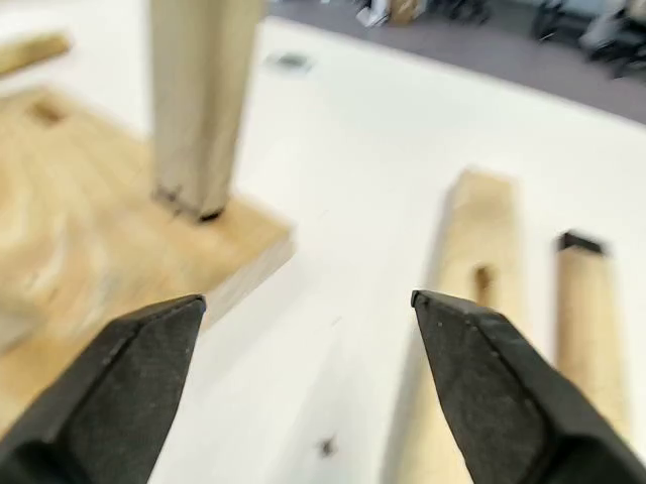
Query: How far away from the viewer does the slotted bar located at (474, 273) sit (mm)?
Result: 186 mm
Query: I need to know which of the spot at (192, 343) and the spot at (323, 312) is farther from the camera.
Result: the spot at (323, 312)
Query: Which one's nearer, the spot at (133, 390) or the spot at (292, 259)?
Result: the spot at (133, 390)
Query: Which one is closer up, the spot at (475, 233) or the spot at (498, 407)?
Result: the spot at (498, 407)
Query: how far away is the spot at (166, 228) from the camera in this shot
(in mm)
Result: 176 mm
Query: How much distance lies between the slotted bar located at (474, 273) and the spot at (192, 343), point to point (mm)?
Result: 163 mm
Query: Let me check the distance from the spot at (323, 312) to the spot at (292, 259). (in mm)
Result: 44 mm
